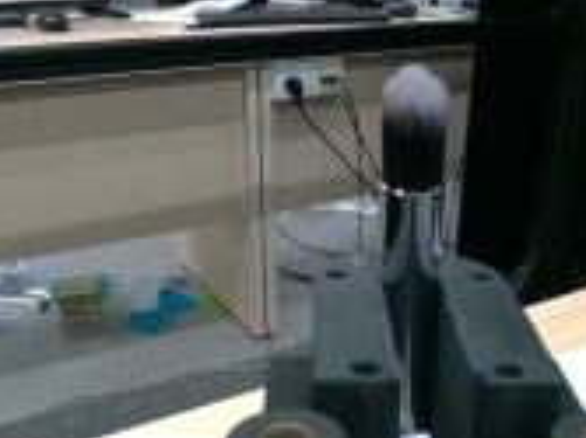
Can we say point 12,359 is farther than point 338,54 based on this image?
Yes

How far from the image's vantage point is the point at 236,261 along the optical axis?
6.020ft

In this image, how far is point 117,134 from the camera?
151.7cm

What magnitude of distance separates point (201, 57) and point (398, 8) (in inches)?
28.73

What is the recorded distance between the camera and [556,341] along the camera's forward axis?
57.2 cm

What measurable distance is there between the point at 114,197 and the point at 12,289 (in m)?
0.692

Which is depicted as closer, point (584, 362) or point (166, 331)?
point (584, 362)

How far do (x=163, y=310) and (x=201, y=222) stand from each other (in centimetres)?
37.8

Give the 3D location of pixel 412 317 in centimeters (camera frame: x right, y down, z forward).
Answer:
(1.7, 1.4, 10.8)

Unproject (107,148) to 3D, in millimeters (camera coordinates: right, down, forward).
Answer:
(-358, -134, 1516)

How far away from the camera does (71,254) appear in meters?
2.234

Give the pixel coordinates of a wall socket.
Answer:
(303, 75)

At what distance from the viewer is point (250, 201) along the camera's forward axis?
1.700 m

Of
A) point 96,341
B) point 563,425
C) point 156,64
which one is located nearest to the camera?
point 563,425

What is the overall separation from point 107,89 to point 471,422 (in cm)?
147.1

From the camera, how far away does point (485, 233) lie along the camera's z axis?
1524mm

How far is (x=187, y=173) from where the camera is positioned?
161.6cm

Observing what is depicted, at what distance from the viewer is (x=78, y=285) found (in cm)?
196.7
